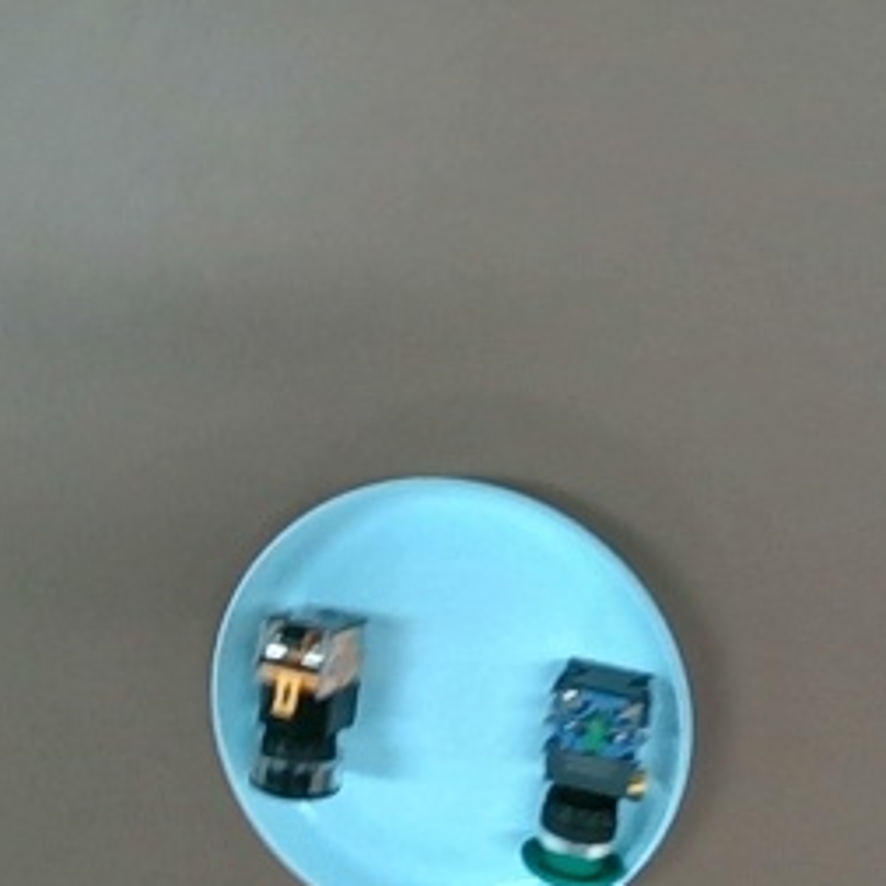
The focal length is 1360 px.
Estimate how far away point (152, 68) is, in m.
0.492
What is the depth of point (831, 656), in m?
0.489
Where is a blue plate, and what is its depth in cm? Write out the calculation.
Position in the image: (481, 586)
Opposite edges: (215, 710), (688, 710)
Apparent size = 688 - 215 = 473 px
Real size: about 17.8 cm
Distance = focal length * real size / apparent size = 1360 * 17.8 / 473 = 51.2 cm
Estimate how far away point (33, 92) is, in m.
0.502
